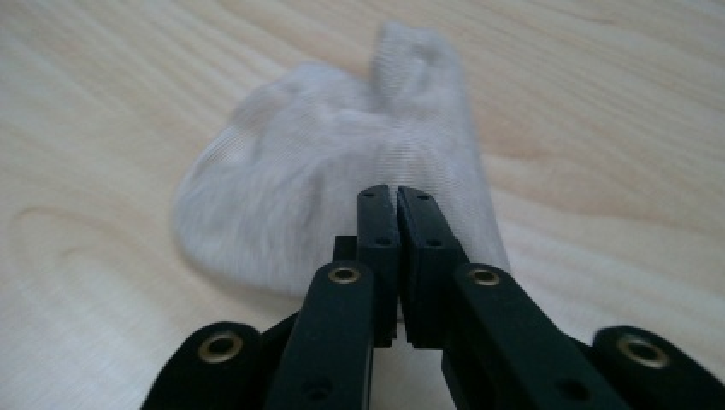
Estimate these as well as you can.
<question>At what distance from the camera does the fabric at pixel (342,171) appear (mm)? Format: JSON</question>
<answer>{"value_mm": 104}</answer>
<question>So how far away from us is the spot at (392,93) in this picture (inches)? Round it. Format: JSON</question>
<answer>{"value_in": 5}</answer>
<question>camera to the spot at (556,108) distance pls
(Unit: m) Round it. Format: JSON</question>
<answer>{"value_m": 0.15}</answer>
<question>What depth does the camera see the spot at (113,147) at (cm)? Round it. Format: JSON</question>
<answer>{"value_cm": 13}</answer>
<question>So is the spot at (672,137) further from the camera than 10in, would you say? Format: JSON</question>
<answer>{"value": false}</answer>
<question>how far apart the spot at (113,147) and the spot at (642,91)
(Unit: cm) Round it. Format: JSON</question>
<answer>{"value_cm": 21}</answer>
